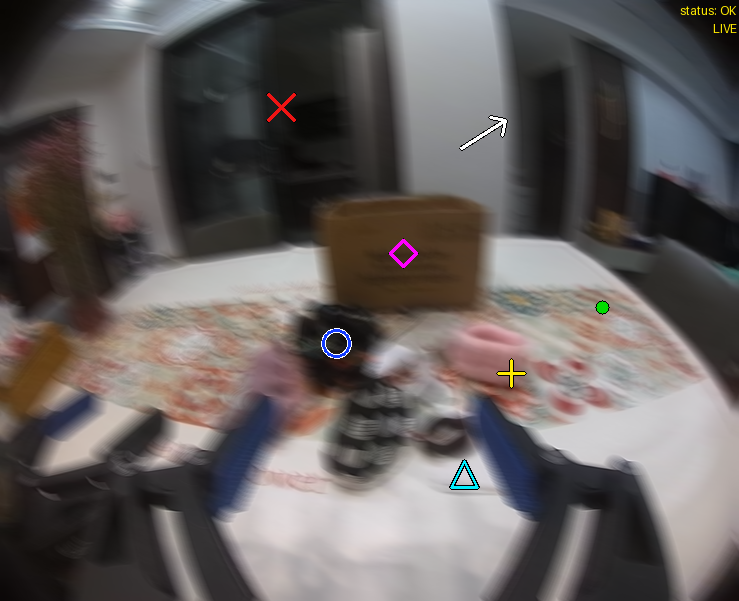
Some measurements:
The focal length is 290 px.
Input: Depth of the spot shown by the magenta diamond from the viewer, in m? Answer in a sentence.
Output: Seen from the camera, the spot shown by the magenta diamond lies at a depth of 0.376 m.
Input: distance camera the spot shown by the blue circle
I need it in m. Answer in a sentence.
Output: Along the camera's viewing axis, the spot shown by the blue circle is 0.341 m out.
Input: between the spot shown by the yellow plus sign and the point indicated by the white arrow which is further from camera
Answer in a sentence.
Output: Between the spot shown by the yellow plus sign and the point indicated by the white arrow, the greater distance from the camera belongs to the point indicated by the white arrow.
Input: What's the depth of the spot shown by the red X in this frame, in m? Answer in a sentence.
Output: The z-distance from the camera to the spot shown by the red X is 2.753 m.
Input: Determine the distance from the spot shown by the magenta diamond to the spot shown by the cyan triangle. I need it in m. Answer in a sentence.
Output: The vector from the spot shown by the magenta diamond to the spot shown by the cyan triangle has a length of 0.279 m.
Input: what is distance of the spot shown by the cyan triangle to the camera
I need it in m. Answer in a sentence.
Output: Relative to the camera, the spot shown by the cyan triangle sits at a depth of 0.205 m.
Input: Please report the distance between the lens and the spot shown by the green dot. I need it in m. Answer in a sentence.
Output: In this image, the depth of the spot shown by the green dot is roughly 0.391 m.
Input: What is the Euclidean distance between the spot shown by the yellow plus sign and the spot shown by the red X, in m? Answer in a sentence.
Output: The distance separating the spot shown by the yellow plus sign and the spot shown by the red X is roughly 3.931 m.
